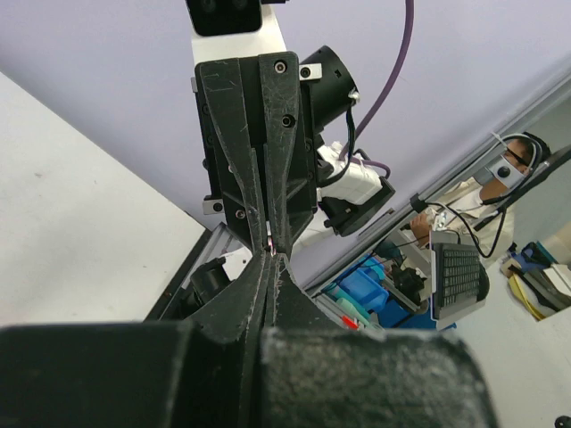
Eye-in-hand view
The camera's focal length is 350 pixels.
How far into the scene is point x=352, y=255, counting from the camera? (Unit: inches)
Point x=352, y=255 sits about 33.8 in away.
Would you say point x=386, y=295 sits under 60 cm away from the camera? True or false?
False.
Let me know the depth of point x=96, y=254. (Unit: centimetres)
It's 62.0 cm away.
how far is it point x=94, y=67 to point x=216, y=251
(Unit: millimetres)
About 503 mm apart.
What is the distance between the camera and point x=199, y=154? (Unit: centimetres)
That's 84.6 cm.
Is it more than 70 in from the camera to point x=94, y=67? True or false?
False.
